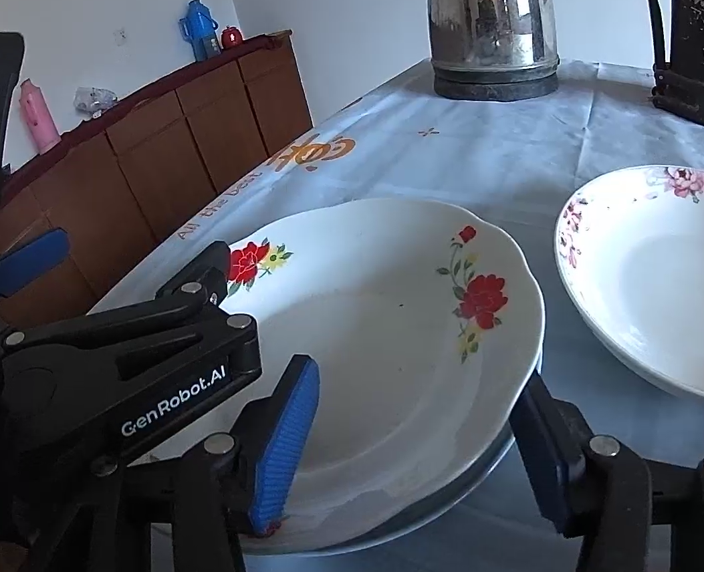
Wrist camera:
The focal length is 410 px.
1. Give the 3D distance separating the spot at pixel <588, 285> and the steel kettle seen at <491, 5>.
It's about 348 mm.
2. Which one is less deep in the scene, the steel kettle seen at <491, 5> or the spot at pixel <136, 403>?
The spot at pixel <136, 403> is closest.
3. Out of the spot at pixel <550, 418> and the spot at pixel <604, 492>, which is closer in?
The spot at pixel <604, 492>, it seems.
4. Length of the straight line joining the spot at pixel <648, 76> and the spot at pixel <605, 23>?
Around 1133 mm, point to point.
